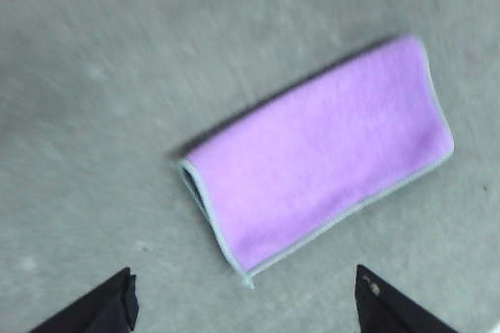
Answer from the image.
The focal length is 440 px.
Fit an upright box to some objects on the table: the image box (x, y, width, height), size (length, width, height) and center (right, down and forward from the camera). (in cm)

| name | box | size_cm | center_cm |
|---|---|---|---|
| purple cloth | [181, 36, 273, 241] | [25.7, 12.3, 2.5] | [7.4, -1.6, 38.6] |

